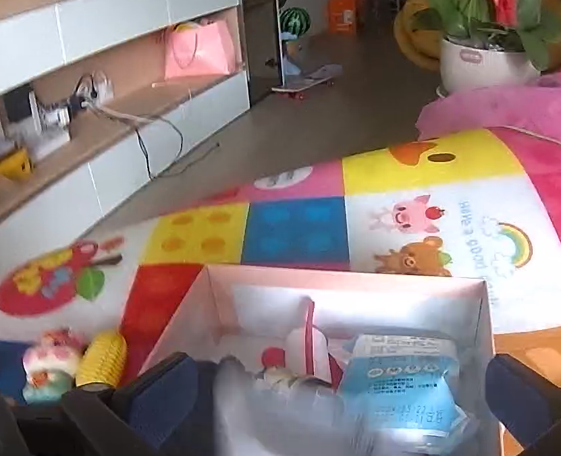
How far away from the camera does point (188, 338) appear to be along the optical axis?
1.045 ft

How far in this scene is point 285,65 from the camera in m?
2.77

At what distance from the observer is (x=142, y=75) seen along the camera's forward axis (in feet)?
6.88

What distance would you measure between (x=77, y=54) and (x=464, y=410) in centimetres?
154.5

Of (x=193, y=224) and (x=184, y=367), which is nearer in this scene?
(x=184, y=367)

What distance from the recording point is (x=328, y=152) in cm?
192.1

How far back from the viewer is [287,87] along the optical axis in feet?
8.50

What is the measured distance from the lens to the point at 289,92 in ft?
8.31

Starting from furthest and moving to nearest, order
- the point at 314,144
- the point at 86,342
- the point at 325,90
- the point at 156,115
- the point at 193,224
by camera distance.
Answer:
the point at 325,90 → the point at 314,144 → the point at 156,115 → the point at 193,224 → the point at 86,342

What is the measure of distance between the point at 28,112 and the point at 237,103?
3.337 ft

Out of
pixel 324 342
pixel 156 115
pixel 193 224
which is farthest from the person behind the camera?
pixel 156 115

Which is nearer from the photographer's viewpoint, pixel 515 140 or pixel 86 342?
pixel 86 342

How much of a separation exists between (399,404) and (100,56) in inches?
77.43

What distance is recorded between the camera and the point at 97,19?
4.812 feet

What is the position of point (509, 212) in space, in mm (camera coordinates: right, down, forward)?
(216, -15, 443)

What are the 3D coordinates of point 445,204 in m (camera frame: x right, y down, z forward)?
(0.160, -0.023, 0.470)

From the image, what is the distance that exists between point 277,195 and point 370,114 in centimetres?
183.5

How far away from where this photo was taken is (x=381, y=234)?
0.46 meters

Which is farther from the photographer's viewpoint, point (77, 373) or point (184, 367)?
point (77, 373)

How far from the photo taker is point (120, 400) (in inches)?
3.88

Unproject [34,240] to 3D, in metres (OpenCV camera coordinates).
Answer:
(-0.727, 0.033, 1.356)

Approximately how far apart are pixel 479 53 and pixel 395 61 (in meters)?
2.16

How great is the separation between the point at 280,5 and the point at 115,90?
1162mm
